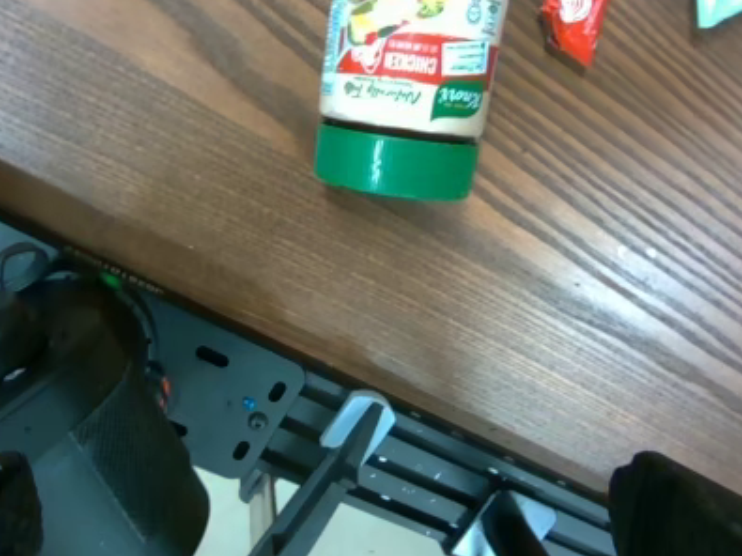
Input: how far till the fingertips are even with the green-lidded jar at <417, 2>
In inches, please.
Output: 6.2 inches
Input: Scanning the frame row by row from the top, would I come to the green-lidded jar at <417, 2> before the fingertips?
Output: yes
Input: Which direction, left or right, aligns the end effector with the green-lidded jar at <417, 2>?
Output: right
